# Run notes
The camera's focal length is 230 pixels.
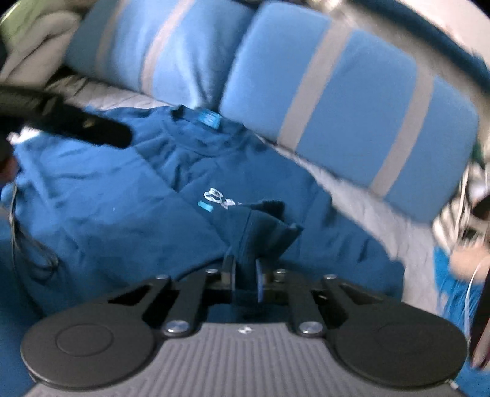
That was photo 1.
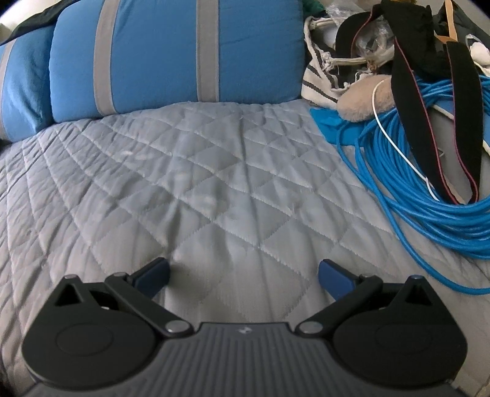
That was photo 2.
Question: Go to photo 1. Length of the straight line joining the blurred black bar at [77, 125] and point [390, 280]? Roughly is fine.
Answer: 36 centimetres

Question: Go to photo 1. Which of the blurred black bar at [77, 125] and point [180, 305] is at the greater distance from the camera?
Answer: It's the blurred black bar at [77, 125].

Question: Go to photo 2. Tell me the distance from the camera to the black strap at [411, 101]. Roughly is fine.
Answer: Roughly 21 centimetres from the viewpoint.

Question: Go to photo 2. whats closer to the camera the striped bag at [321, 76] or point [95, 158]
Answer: Point [95, 158] is closer to the camera.

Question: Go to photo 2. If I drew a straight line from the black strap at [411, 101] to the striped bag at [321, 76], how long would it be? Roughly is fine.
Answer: They're about 18 centimetres apart.

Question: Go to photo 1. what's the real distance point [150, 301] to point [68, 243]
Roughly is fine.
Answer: Around 20 centimetres.

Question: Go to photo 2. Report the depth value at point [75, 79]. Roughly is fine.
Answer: Around 33 centimetres.

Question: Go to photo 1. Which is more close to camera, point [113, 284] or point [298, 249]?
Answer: I'd say point [113, 284].

